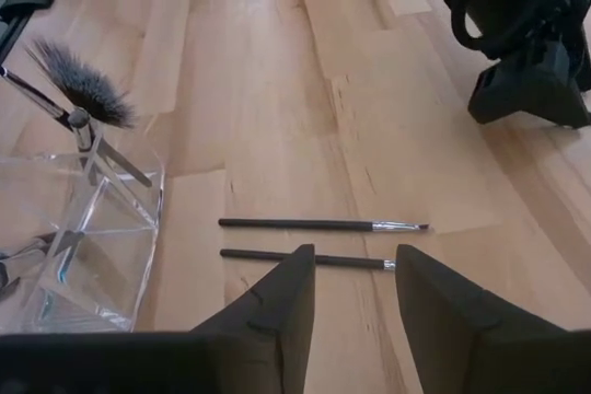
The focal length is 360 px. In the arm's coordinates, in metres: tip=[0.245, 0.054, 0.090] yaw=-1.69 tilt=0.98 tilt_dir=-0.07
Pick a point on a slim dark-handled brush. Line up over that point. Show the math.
Slim dark-handled brush: at (234, 253)
Going straight down, the gripper lands at: (359, 346)
Offset right in the picture: about -0.077 m
Offset up in the picture: about 0.058 m
Picture right, in the arm's axes = (cos(yaw), sin(yaw)) = (cos(-1.69), sin(-1.69)) = (-0.119, -0.993)
Picture up, in the arm's axes = (-sin(yaw), cos(yaw)) = (0.993, -0.119)
Move = offset right * picture right + offset up * picture up = -0.077 * (-0.119, -0.993) + 0.058 * (0.993, -0.119) = (0.067, 0.070) m
New position = tip + move = (0.245, 0.054) + (0.067, 0.070) = (0.312, 0.124) m
Length of the move = sqrt(0.067^2 + 0.070^2) = 0.097 m
Lined up before moving (within 0.02 m)? 0.097 >= 0.02, so no
